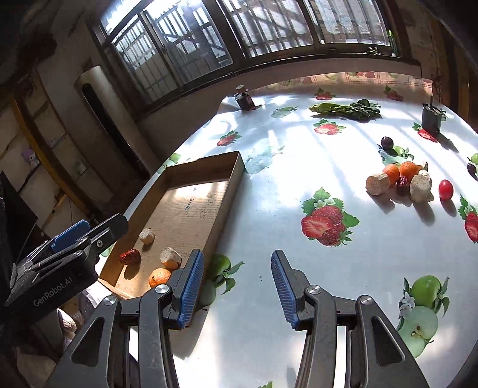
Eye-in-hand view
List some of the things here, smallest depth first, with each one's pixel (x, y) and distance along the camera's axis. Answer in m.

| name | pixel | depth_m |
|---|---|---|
| beige root vegetable piece | [376, 184] | 0.183 |
| orange fruit | [161, 276] | 0.206 |
| beige root vegetable piece | [169, 258] | 0.228 |
| dried red date | [132, 256] | 0.266 |
| beige root vegetable piece | [147, 236] | 0.290 |
| green leafy vegetable | [362, 109] | 0.315 |
| cardboard box | [187, 208] | 0.324 |

